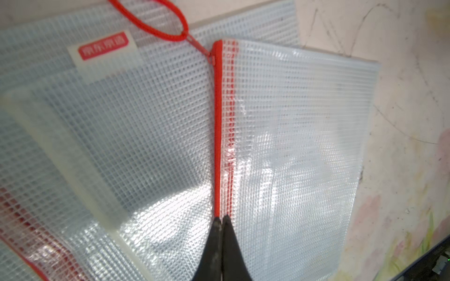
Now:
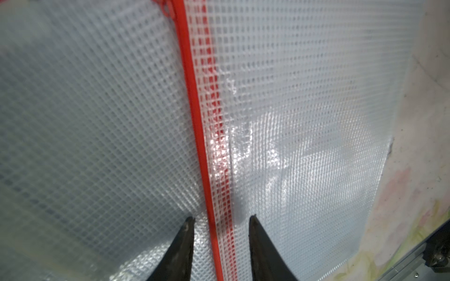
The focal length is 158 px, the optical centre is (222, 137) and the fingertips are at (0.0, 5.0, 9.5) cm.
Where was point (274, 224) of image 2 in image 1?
[264, 224]
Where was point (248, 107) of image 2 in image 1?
[252, 124]
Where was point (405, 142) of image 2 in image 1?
[373, 172]
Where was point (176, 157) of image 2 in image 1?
[198, 154]
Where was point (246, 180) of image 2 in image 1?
[245, 181]
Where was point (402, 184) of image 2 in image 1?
[374, 210]
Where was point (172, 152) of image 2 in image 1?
[196, 150]
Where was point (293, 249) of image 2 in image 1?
[279, 251]
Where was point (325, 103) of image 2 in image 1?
[307, 130]
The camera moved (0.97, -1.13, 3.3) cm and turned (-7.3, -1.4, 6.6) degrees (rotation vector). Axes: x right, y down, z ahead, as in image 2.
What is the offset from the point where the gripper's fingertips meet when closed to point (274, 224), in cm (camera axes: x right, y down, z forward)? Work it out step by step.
Same point in image 1: (264, 224)
Lens distortion: small
With the camera's turn undone = (264, 224) rotated by (7.3, 1.4, -6.6) degrees = (274, 195)
Parallax in y = 195 - 224 = -29 px
Pixels from centre = 195 - 137 = 58 px
Depth = (focal length · move down - pixels from centre · move ahead) / parallax = (158 · (-1.13) - 58 · 3.3) / (-29) = (-178.54 - 191.4) / (-29) = -369.94 / (-29) = 12.8 cm
Right of the camera ≈ 4.2 cm
Down from the camera ≈ 6.7 cm
From the fingertips = (right, down, depth) - fingertips = (4.2, 6.7, 12.8) - (0.0, 5.0, 9.5) = (4.2, 1.7, 3.3) cm
Between the fingers? no
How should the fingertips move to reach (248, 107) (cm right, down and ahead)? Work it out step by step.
Same point in image 1: (252, 124)
Lens distortion: small
With the camera's turn undone = (252, 124) rotated by (7.3, 1.4, -6.6) degrees = (254, 100)
Parallax in y = 100 - 107 = -7 px, too small to triangulate
Depth by eye ≈ 8.5 cm
Right of the camera = (x - centre x) · depth / focal length = (248 - 222) · 8.5 / 158 = 1.4 cm
Down from the camera = (y - centre y) · depth / focal length = (107 - 137) · 8.5 / 158 = -1.6 cm
From the fingertips = (right, down, depth) - fingertips = (1.4, -1.6, 8.5) - (0.0, 5.0, 9.5) = (1.4, -6.6, -1.0) cm
Between the fingers? no
